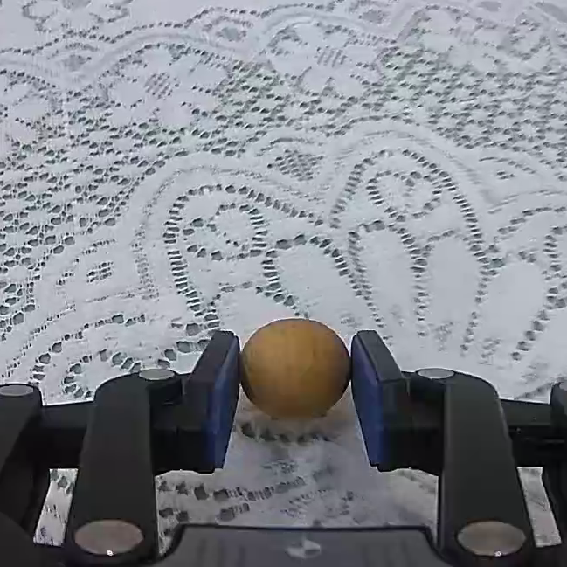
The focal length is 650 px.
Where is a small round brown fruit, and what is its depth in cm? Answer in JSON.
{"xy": [296, 368], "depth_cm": 14.1}
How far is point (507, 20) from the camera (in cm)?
34.0
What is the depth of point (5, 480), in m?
0.070
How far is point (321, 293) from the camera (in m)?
0.202
